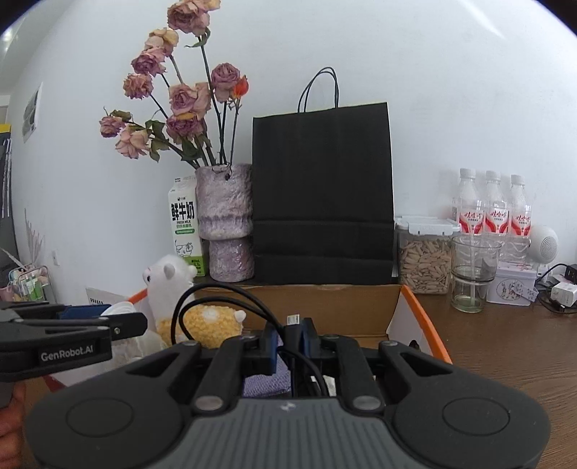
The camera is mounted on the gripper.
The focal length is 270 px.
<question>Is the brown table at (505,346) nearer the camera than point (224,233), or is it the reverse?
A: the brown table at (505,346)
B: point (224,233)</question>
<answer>A: the brown table at (505,346)</answer>
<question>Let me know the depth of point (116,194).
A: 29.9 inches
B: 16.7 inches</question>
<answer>A: 29.9 inches</answer>
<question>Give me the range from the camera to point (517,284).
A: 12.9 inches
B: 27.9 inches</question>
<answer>A: 12.9 inches</answer>
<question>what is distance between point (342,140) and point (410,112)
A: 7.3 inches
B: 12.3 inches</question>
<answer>A: 7.3 inches</answer>
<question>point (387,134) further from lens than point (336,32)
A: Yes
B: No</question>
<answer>B: No</answer>
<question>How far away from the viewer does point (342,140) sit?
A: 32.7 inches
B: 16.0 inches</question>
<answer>B: 16.0 inches</answer>
